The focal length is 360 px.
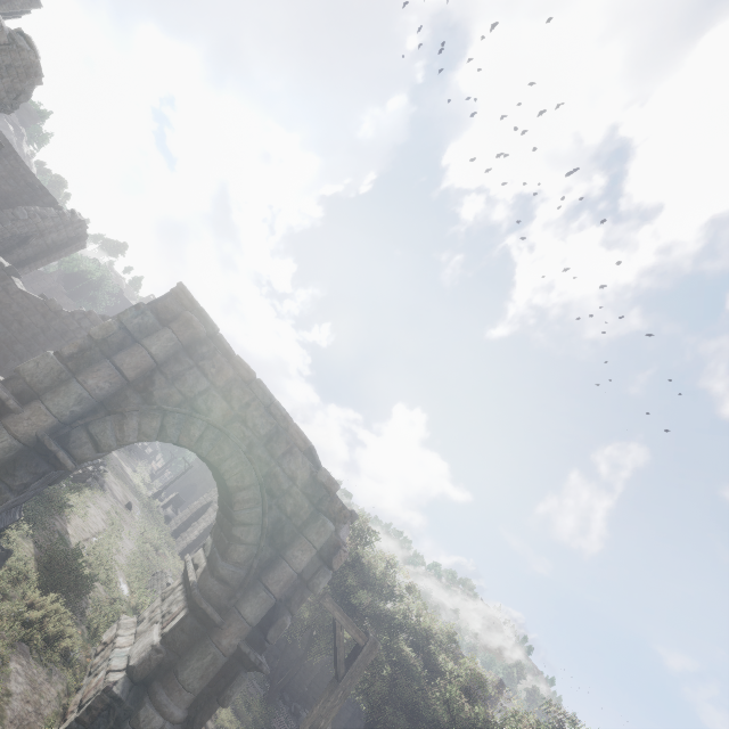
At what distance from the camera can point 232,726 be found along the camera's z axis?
11.7 meters

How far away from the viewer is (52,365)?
276 inches

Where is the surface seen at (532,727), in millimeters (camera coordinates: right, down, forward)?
(6579, 14207, 14273)

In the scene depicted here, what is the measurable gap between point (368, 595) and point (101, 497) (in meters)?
14.8

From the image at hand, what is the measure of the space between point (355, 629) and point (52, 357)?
25.7ft

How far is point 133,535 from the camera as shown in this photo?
57.1ft

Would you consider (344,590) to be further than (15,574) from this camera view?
Yes

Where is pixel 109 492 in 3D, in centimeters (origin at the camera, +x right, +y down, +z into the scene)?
(-1526, 768, 2184)

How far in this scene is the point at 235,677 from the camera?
24.4 feet

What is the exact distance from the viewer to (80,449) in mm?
6969

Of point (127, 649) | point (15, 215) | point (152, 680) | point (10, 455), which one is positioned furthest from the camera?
point (15, 215)

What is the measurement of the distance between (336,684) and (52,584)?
6.99 metres

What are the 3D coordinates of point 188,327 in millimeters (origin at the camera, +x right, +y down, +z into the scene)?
(-3878, -816, 8031)

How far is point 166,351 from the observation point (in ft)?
25.6

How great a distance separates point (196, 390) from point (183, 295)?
2208 millimetres

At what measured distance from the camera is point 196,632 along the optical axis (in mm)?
7336

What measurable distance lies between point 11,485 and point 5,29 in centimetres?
1410

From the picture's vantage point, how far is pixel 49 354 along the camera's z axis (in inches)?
276

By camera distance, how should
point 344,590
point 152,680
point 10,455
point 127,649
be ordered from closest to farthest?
point 10,455 → point 152,680 → point 127,649 → point 344,590

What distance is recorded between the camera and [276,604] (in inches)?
320

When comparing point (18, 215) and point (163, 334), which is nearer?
point (163, 334)

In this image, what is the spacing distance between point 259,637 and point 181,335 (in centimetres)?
673

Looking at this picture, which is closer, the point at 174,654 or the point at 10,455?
the point at 10,455
